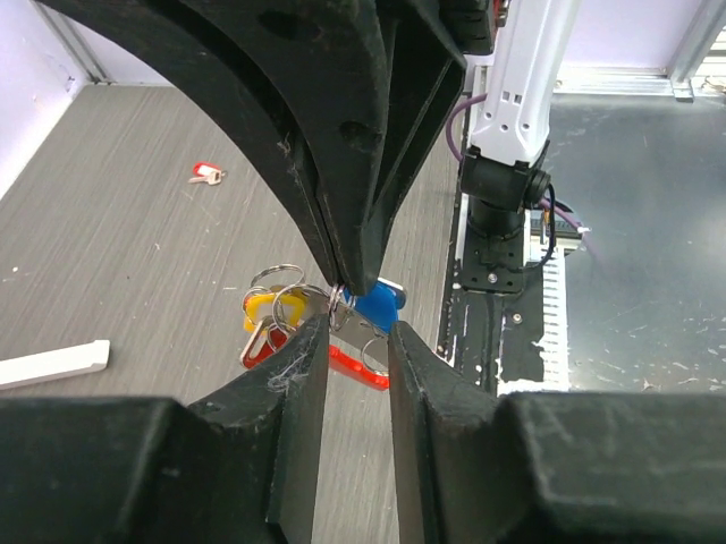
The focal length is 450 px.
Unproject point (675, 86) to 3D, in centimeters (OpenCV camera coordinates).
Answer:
(45.6, -27.4, 64.1)

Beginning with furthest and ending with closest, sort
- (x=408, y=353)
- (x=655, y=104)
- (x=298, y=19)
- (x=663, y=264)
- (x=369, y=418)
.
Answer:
1. (x=655, y=104)
2. (x=663, y=264)
3. (x=369, y=418)
4. (x=408, y=353)
5. (x=298, y=19)

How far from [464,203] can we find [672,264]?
24.9 centimetres

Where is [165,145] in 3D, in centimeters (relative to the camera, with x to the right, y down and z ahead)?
(-32.0, -20.8, 71.3)

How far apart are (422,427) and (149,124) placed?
32.33 inches

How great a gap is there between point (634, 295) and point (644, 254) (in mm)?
59

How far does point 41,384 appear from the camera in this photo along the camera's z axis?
52.7 cm

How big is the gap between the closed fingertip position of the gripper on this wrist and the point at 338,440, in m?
0.34

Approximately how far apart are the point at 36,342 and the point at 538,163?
0.63 m

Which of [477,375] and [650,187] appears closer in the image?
[477,375]

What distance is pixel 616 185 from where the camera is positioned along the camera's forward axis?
1.874ft

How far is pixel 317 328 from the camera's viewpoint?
128mm

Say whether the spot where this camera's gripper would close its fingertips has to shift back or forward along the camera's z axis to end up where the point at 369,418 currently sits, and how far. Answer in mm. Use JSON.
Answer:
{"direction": "forward", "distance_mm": 314}

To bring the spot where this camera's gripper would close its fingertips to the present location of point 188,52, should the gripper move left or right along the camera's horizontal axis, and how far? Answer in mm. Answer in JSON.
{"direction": "left", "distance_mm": 26}

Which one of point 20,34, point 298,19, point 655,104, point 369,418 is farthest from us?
point 20,34

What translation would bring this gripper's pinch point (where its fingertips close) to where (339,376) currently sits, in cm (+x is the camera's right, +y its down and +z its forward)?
(-2.4, 9.6, 34.1)

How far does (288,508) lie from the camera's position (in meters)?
0.07

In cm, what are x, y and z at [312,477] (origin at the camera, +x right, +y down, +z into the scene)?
(-1.3, 5.1, 11.1)

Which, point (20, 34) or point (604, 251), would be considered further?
point (20, 34)

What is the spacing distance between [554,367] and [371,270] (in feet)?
1.28

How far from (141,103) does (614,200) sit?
0.77 metres

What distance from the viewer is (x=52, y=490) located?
0.03 metres

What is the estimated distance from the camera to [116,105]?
782 millimetres

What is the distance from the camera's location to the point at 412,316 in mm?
515

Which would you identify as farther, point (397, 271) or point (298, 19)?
point (397, 271)

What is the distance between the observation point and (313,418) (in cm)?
10.9

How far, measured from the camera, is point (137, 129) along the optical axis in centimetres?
74.2
